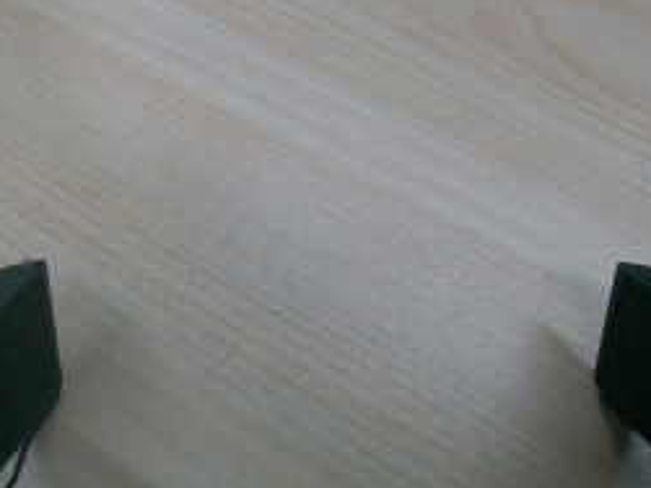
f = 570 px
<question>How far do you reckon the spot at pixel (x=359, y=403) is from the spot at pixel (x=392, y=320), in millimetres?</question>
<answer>16 millimetres.</answer>
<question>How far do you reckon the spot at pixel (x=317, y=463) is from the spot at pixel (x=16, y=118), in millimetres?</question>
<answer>95 millimetres.</answer>
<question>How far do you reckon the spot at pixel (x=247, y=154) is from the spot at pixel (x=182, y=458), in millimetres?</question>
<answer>61 millimetres.</answer>
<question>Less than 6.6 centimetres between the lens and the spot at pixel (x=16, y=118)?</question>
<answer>No.</answer>
